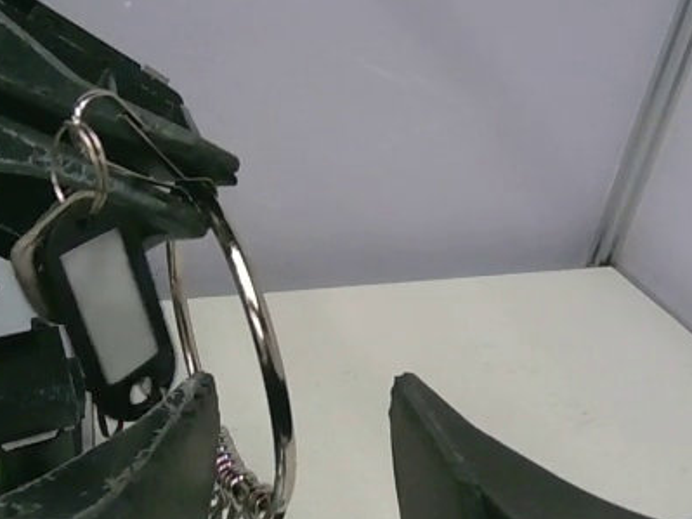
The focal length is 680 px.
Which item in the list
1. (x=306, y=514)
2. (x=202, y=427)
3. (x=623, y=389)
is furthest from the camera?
(x=623, y=389)

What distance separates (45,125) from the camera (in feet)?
0.524

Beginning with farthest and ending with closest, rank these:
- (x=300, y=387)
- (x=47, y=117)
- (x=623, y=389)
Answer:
(x=623, y=389) > (x=300, y=387) > (x=47, y=117)

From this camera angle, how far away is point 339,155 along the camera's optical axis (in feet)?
2.698

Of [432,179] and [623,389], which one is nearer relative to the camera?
[623,389]

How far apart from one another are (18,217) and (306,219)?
0.671 metres

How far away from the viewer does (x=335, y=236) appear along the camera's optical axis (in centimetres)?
88.0

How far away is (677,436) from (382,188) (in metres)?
0.433

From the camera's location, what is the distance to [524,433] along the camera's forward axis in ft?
2.132

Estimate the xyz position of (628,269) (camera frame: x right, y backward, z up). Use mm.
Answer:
(403, -985, -16)

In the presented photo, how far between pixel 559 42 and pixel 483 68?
0.329 feet

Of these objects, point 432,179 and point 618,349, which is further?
point 432,179

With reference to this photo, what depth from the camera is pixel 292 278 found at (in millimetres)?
891

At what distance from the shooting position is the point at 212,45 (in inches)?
28.08

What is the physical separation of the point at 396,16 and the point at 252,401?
0.443 meters

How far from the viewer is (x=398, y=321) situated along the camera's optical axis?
0.791 metres

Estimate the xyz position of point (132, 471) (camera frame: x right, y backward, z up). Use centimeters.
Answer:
(-2.8, -8.6, -2.8)

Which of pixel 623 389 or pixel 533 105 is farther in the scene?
pixel 533 105

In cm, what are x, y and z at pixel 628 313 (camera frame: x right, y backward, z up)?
(35.8, -87.1, -6.9)

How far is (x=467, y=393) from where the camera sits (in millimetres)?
693

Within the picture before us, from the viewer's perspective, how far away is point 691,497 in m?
0.601

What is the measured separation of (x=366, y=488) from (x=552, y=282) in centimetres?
47.0
